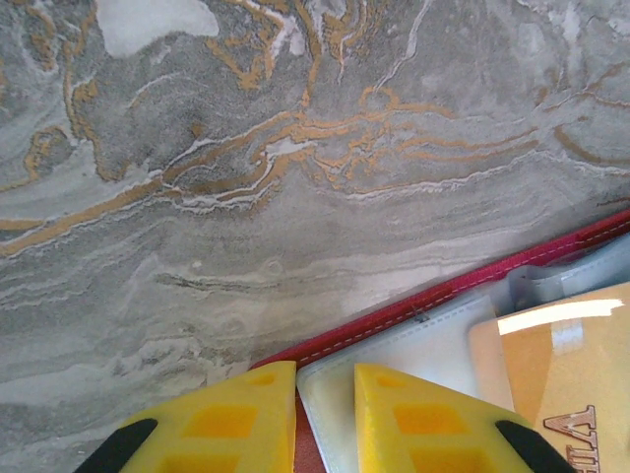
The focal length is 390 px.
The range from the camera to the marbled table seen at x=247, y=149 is 83 mm.
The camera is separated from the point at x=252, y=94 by 82 mm.
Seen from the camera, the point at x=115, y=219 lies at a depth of 78 mm.
